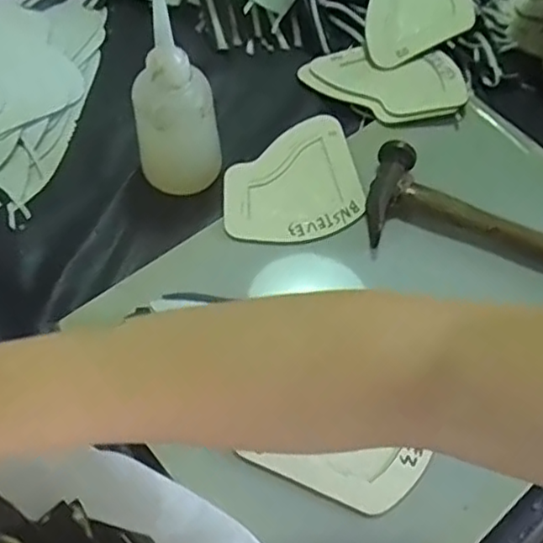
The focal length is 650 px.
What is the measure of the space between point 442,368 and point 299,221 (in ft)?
0.88

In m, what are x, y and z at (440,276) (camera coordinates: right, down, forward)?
(0.128, 0.003, 0.486)

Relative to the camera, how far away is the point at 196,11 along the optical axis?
0.64 meters

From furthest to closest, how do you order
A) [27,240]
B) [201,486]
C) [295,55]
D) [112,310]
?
[295,55]
[27,240]
[112,310]
[201,486]

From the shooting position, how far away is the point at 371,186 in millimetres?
510

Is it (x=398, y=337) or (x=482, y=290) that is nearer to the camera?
(x=398, y=337)

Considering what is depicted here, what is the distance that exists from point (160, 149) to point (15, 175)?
0.13 m

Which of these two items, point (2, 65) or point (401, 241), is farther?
point (2, 65)

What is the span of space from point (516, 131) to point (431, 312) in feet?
1.18

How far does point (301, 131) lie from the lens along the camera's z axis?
0.55 m

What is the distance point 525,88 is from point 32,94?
0.46m

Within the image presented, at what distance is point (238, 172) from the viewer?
1.721 feet

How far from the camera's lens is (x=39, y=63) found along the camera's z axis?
583 mm

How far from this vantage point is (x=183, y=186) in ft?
1.69

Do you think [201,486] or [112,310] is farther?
[112,310]

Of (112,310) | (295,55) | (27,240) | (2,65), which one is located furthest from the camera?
(295,55)

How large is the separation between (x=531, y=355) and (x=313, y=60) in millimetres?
444

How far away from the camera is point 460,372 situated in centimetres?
25.4

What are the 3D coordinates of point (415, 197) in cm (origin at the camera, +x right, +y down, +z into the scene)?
(11.3, -5.8, 50.5)

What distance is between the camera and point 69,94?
0.58 m

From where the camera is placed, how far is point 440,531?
0.39 metres

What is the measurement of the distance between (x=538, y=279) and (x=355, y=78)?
0.815 feet

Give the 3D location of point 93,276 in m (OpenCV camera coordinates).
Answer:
(-0.136, 0.004, 0.503)
